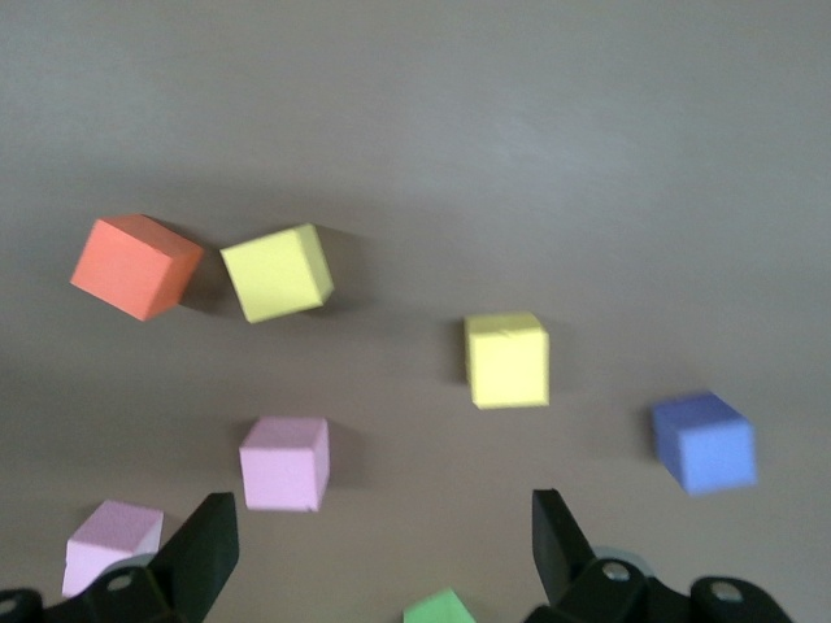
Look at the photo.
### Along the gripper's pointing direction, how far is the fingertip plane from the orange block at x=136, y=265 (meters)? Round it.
About 0.24 meters along the axis.

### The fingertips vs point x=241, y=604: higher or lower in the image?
The fingertips are higher in the image.

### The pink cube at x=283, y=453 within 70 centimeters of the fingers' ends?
Yes.

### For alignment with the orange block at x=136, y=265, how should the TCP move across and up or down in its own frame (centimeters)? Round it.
Aligning the claw with the orange block at x=136, y=265 in the tool frame takes 21 centimeters to the left and 7 centimeters up.

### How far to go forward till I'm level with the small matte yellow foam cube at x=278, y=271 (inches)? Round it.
Approx. 9 inches.

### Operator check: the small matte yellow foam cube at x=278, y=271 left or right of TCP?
Left, judging by the image.

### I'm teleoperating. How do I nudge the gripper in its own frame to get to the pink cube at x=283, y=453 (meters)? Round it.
In the tool frame, the offset from the fingertips to the pink cube at x=283, y=453 is 0.10 meters to the left, 0.09 meters down and 0.25 meters forward.

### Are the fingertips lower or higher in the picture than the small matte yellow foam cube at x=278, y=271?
The fingertips are lower in the picture.

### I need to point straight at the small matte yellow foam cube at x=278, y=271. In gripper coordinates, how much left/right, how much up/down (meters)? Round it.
Go 0.09 meters to the left and 0.07 meters up.

